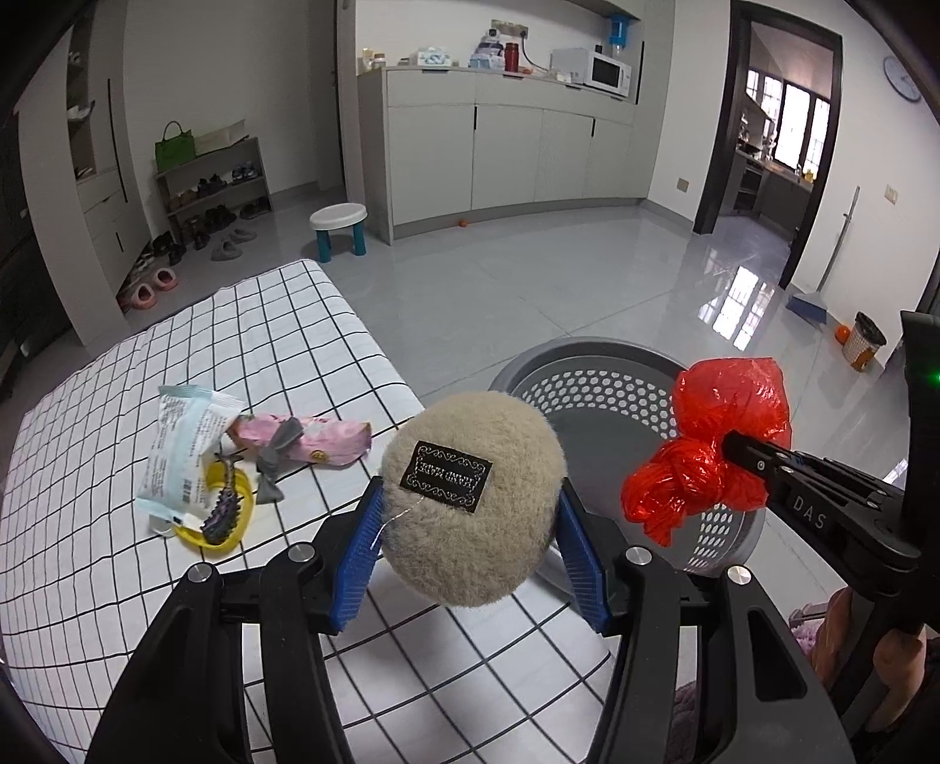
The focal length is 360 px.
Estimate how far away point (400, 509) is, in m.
0.10
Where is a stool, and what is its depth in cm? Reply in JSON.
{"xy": [339, 217], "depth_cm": 130.0}
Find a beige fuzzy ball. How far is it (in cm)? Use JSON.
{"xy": [470, 500], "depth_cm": 9.7}
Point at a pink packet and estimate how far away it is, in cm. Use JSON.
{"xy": [317, 438], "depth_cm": 25.2}
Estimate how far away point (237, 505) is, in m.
0.22
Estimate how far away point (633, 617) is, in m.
0.05
